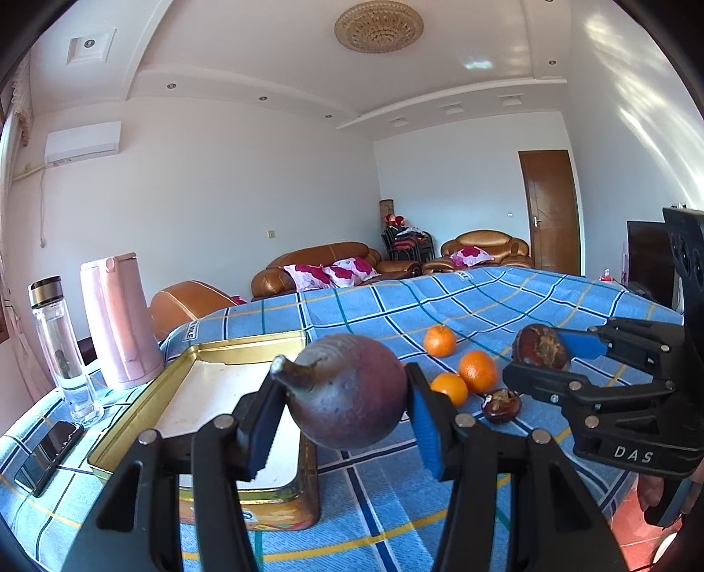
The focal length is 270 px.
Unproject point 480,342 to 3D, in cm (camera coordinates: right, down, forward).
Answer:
(20.5, 6.2, 36.5)

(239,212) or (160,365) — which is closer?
(160,365)

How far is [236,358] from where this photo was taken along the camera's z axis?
15.32 inches

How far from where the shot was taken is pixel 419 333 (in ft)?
1.45

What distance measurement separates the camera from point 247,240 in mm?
2754

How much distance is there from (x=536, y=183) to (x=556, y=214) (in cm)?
56.5

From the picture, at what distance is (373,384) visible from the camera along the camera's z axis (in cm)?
9.2

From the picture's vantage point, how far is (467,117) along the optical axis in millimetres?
3302

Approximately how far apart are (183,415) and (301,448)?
0.20m

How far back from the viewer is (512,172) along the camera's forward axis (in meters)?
3.23

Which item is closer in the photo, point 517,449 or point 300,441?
point 517,449

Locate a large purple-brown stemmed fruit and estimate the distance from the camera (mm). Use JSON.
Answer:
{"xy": [348, 392], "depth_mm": 89}

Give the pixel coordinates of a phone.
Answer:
(46, 456)

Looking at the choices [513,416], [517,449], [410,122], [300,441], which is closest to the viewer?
[517,449]

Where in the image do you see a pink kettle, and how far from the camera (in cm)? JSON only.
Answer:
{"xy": [119, 321], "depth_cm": 29.3}

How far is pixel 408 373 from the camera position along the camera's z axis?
108mm

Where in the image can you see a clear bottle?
(62, 348)

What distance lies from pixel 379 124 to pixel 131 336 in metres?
4.58

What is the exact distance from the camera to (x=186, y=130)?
199.8cm

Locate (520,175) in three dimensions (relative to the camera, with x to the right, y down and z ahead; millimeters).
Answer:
(2731, -1943, 3166)

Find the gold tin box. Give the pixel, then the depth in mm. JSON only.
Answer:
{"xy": [247, 348], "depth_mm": 388}

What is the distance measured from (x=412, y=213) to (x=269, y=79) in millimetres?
3168
